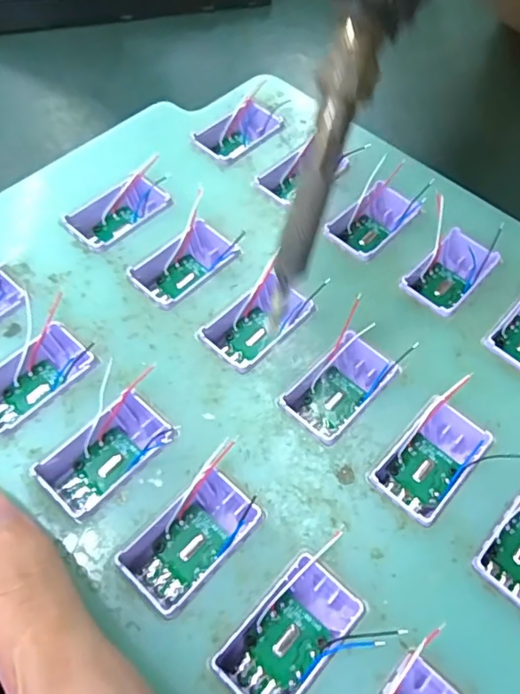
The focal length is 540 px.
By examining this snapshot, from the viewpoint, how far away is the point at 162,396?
15.3 cm

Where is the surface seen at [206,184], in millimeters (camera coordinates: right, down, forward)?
(-16, -56, 196)

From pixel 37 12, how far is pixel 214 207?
0.183 m

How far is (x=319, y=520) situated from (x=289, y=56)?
24.3 cm

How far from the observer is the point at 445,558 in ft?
0.409

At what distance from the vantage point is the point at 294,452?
0.465 feet

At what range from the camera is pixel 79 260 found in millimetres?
180

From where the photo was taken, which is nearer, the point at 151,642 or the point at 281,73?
the point at 151,642

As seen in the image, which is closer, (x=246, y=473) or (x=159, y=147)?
(x=246, y=473)

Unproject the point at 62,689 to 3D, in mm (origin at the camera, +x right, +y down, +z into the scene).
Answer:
(-33, 60, 99)

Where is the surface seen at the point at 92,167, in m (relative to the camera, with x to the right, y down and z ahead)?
(-0.056, -0.062, 0.202)

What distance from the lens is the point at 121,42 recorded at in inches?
11.59

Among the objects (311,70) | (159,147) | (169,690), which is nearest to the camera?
(169,690)

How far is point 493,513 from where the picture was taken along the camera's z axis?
5.10 inches

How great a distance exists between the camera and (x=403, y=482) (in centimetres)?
14.3

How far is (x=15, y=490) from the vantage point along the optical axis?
0.142 meters

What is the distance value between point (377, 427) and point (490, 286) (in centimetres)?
6.2

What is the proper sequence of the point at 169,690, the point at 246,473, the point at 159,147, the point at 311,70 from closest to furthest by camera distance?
the point at 169,690, the point at 246,473, the point at 159,147, the point at 311,70

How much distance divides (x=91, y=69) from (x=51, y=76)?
0.020m

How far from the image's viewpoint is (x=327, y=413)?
15.6 cm

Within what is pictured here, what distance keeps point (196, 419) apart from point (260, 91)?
13.6 centimetres

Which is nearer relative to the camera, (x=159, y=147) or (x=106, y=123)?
(x=159, y=147)

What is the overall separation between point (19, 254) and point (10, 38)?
6.97 inches
